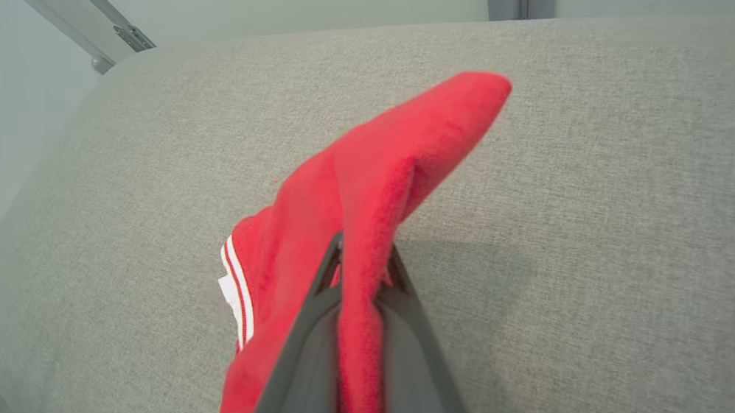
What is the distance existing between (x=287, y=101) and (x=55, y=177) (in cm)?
34.9

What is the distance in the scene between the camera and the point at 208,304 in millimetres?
262

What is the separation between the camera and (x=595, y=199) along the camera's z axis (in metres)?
0.210

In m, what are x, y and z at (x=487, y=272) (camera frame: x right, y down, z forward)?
(0.068, 0.037, 0.209)

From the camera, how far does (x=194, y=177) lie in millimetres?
329

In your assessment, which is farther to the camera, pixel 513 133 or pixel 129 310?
pixel 129 310

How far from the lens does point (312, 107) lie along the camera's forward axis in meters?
0.319

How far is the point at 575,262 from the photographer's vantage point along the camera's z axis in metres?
0.198

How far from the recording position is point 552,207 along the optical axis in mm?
215

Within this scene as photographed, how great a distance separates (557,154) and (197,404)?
28.3cm

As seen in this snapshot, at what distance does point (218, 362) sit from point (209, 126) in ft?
0.748

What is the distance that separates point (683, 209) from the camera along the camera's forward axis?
0.194 m

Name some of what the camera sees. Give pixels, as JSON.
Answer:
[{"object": "red cloth", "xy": [378, 189]}]

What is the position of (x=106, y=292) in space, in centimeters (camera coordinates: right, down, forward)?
(-23.3, 7.7, 31.0)

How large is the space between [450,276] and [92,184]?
407mm

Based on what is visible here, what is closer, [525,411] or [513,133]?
[525,411]

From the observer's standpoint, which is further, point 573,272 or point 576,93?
point 576,93

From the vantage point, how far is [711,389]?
0.159 meters
